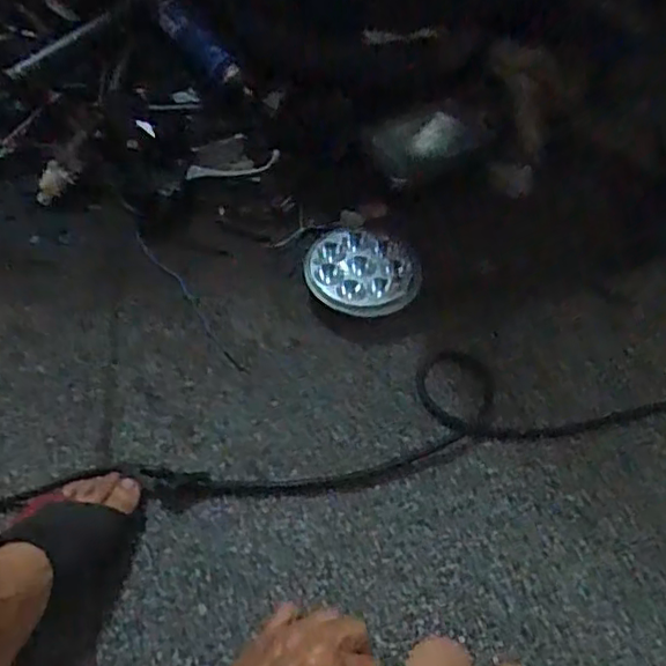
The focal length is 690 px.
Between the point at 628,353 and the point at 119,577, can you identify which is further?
the point at 628,353

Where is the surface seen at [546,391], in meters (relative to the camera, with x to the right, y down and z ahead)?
(0.232, 0.064, 0.749)

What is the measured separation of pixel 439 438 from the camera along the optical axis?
71.4 centimetres

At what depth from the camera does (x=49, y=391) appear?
2.426ft

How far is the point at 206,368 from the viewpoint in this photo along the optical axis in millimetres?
761

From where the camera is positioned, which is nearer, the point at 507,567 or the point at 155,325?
the point at 507,567

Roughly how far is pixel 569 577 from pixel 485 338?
0.271 m

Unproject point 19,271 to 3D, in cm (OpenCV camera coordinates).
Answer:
(-38.3, -7.5, 85.5)

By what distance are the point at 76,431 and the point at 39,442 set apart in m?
0.037

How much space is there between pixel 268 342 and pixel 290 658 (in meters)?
0.455

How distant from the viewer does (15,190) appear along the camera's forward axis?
891 millimetres

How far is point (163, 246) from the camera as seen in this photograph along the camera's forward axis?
2.845ft

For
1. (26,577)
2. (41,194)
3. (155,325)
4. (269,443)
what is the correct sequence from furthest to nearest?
(41,194) → (155,325) → (269,443) → (26,577)

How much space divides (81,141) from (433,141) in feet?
1.541

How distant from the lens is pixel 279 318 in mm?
806

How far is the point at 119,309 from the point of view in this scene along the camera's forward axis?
79.9cm

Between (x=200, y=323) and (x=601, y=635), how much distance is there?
1.693 ft

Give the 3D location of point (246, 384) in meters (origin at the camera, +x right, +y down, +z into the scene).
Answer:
(-0.093, 0.056, 0.753)

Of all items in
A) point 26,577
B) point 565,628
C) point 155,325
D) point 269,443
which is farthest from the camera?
point 155,325

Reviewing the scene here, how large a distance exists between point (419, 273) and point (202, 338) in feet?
0.854

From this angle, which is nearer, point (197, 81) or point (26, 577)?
point (26, 577)

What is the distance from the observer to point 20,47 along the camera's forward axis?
38.71 inches

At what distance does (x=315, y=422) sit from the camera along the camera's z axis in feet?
2.387
